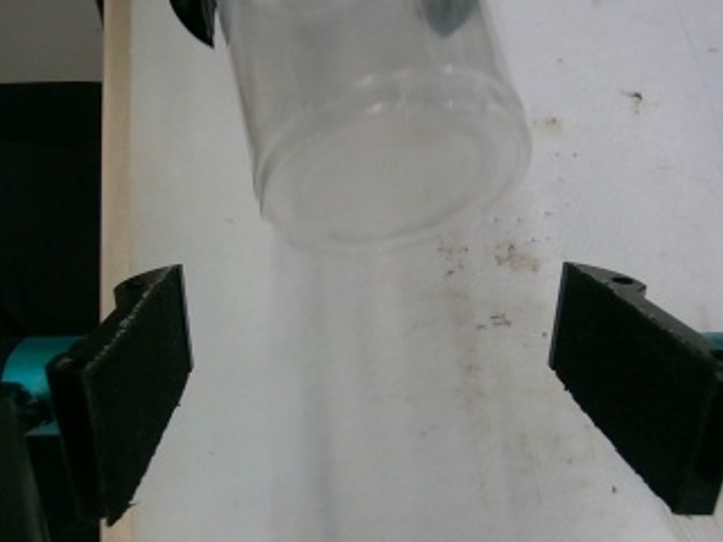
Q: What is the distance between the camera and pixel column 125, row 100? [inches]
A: 9.2 in
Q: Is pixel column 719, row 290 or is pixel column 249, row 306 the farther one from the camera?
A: Pixel column 719, row 290
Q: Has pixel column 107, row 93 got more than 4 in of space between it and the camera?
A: Yes
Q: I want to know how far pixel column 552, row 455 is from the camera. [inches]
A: 8.4 in
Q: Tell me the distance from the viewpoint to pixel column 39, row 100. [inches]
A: 17.3 in
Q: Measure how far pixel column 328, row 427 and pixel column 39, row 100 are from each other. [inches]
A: 17.4 in
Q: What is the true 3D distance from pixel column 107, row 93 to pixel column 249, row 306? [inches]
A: 5.1 in
